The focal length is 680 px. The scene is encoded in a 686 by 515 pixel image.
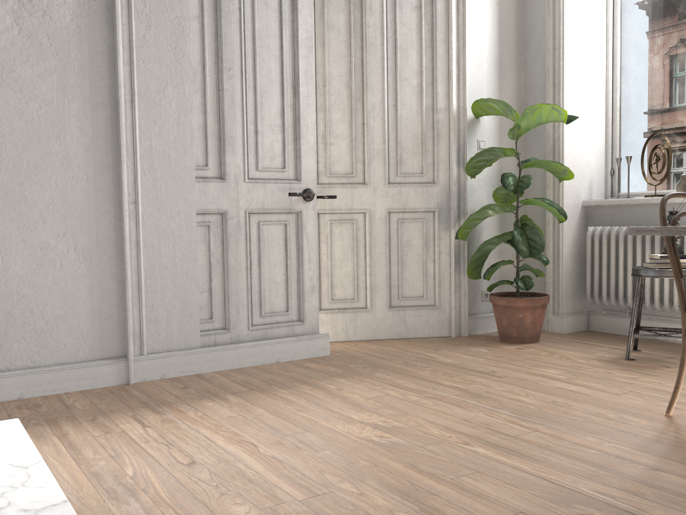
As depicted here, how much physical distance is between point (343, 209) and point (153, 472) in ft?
8.73

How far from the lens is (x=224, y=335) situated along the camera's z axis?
12.5ft

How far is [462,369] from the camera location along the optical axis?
370 cm

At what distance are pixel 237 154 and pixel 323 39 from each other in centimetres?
121

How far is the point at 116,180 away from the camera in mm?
3442

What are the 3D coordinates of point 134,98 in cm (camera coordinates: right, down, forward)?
(-108, -82, 346)

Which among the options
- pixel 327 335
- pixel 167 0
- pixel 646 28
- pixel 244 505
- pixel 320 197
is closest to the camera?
pixel 244 505

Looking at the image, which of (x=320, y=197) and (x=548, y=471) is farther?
(x=320, y=197)

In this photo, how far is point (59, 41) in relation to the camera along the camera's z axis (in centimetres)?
327

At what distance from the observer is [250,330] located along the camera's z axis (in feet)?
12.8

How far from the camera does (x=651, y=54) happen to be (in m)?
4.75

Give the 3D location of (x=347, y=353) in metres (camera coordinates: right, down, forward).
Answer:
(0.03, 0.60, 4.22)

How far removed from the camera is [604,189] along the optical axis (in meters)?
5.04

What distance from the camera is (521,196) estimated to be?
4.74 meters

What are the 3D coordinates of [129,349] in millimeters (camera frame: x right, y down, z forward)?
(-1101, 474, 3454)

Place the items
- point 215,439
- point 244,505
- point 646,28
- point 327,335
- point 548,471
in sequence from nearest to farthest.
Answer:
point 244,505
point 548,471
point 215,439
point 327,335
point 646,28

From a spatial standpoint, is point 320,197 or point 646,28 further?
point 646,28

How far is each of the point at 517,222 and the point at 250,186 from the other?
6.00 feet

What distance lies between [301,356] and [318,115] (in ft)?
5.33

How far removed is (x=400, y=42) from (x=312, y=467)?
10.6 ft

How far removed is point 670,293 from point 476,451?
253cm

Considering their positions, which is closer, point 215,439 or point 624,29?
point 215,439

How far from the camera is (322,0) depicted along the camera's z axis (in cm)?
451
